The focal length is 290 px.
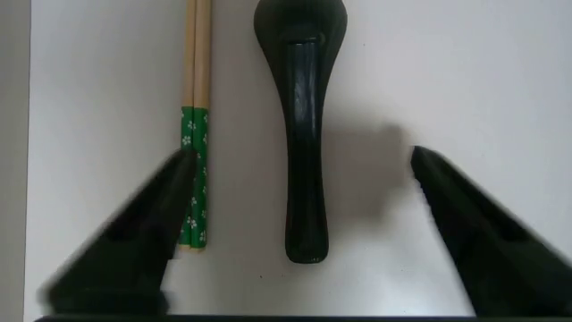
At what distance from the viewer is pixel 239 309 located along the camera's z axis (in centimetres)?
16.3

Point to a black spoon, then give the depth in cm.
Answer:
(301,135), 14.4 cm

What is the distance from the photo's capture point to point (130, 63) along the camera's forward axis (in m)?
0.163

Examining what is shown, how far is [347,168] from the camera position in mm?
159

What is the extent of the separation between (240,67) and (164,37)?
0.046 m

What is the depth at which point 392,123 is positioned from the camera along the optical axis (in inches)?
6.20

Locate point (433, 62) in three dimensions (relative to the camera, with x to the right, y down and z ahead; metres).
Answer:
(0.079, -0.053, 0.155)

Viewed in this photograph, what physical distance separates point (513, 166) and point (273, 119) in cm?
13.1

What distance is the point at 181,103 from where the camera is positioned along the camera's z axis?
16.1 cm

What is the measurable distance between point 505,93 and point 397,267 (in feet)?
0.359

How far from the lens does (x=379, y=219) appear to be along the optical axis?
15.9cm

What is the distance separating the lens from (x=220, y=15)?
160 mm

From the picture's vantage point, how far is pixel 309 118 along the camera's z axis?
143 mm

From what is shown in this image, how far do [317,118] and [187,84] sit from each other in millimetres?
72

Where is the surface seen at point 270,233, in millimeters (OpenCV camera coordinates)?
(-8, 40, 162)
